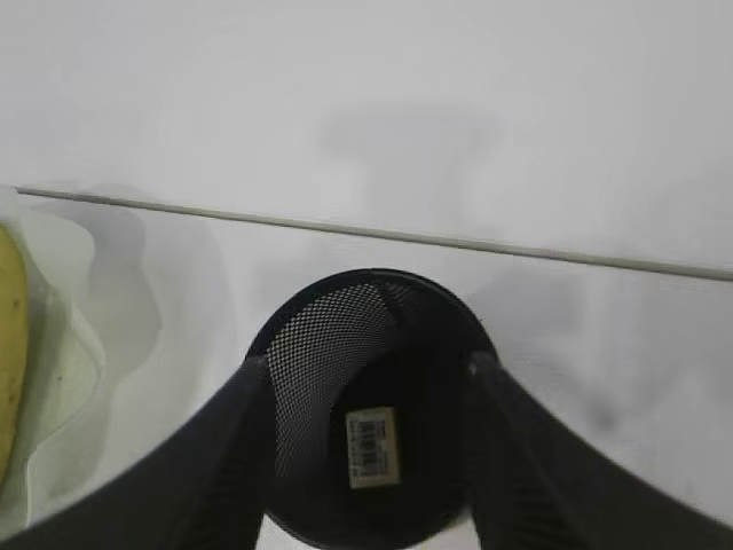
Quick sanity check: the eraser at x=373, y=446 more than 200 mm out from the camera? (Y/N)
Y.

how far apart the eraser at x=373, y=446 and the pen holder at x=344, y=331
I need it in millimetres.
Close to 63 mm.

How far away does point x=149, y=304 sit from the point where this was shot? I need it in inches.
12.7 in or so.

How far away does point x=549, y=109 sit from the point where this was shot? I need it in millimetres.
Point x=549, y=109 sits about 306 mm away.

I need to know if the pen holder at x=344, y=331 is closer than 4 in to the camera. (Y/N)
N.

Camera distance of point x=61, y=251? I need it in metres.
0.296 m or so.

